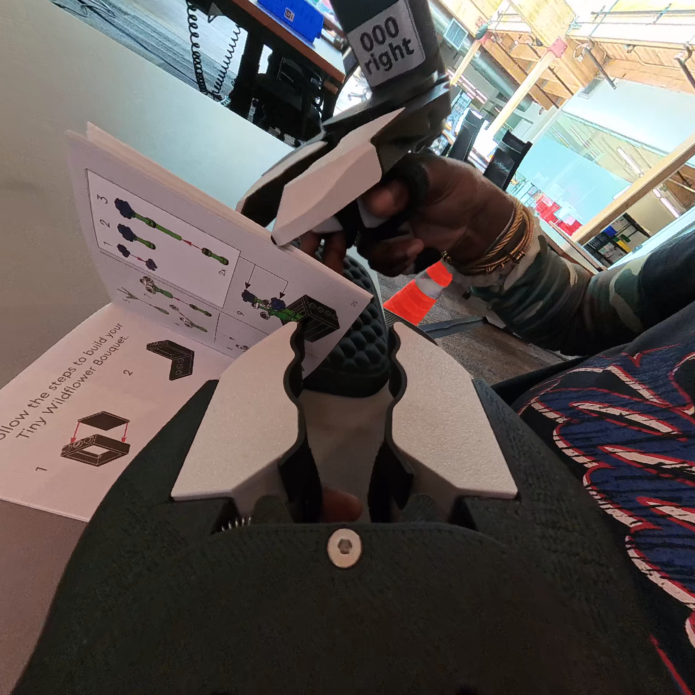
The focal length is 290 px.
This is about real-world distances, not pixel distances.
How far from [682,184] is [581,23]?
290.9cm

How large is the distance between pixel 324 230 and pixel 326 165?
6.4cm

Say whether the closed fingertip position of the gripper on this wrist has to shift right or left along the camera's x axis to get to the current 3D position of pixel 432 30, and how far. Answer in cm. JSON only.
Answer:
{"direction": "right", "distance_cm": 4.8}

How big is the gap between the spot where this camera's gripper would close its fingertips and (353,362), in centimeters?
8.3

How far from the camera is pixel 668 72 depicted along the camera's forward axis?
3.904 meters

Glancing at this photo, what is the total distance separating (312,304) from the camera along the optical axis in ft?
0.441

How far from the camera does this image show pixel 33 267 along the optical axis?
0.538ft

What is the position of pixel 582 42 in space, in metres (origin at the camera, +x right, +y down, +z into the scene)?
(3.636, -4.709, 4.503)

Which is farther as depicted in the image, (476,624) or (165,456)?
(165,456)

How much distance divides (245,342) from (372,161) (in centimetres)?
11.4

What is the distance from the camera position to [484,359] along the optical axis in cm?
200.2

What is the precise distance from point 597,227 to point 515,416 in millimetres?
5390

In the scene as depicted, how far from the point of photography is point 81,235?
192mm

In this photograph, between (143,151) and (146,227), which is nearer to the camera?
(146,227)

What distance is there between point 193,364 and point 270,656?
0.540 ft

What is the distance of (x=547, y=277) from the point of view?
0.248 meters

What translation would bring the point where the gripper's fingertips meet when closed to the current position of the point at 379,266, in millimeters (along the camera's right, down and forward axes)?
(23, -48, 66)

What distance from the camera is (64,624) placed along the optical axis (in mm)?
45

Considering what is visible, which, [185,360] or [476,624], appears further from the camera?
[185,360]

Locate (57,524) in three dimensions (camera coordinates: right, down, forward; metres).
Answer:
(-0.110, 0.067, 0.110)

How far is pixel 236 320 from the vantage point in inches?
6.14

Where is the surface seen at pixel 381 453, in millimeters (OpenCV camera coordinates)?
(23, 73, 201)

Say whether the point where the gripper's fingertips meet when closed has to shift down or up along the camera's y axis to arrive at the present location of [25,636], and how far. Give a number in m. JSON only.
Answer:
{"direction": "down", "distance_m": 0.101}

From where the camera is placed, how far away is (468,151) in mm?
2474

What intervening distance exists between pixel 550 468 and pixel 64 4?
146.54 inches

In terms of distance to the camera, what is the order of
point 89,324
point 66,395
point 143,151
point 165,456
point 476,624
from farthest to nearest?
point 143,151
point 89,324
point 66,395
point 165,456
point 476,624

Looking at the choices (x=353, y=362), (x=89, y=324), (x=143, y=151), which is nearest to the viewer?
(x=89, y=324)
